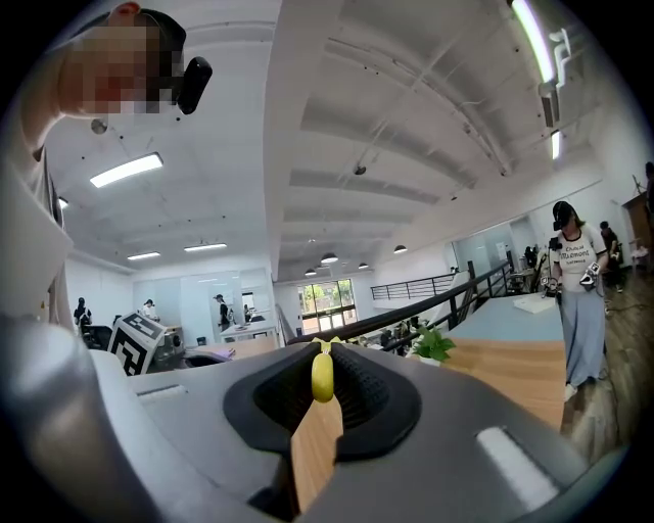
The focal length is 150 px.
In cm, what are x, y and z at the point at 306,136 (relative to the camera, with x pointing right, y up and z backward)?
(-35.2, 220.5, -215.9)

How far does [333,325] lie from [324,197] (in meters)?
5.891

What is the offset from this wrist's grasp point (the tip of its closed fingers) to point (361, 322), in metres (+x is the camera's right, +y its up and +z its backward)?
(0.229, -0.311, -0.846)

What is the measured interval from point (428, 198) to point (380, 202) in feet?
6.378

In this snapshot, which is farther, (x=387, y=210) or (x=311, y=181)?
(x=387, y=210)

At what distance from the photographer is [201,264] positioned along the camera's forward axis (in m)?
4.482

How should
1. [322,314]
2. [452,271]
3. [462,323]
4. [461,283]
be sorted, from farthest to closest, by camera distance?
[322,314]
[452,271]
[461,283]
[462,323]

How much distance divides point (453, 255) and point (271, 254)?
643.4 cm

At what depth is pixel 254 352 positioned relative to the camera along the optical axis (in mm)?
1288

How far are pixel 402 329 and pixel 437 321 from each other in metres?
8.701

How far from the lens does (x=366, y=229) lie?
635.2cm

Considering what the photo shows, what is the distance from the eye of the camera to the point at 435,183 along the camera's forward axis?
150.38 inches

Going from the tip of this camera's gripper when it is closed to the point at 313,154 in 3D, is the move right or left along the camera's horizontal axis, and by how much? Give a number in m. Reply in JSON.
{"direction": "left", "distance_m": 0.256}

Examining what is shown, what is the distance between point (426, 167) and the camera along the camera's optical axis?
2.845m

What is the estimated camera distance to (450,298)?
1.284 meters

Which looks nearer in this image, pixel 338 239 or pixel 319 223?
pixel 319 223

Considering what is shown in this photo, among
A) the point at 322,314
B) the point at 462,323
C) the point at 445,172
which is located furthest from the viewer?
the point at 322,314

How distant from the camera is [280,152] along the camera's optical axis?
0.865m

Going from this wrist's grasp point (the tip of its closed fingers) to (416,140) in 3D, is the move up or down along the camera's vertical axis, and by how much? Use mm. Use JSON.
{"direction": "up", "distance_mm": 2499}

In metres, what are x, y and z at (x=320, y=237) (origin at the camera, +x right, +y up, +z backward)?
(-0.259, 1.143, -6.109)

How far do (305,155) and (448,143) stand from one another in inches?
117.75

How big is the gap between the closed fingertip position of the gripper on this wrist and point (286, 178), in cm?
131.4

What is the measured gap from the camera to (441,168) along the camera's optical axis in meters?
2.942

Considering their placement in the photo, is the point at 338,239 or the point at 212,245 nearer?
the point at 212,245

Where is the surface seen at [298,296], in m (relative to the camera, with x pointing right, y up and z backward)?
(-1.331, -1.468, -7.223)

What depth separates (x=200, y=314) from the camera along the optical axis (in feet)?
13.423

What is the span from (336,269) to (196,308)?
6164mm
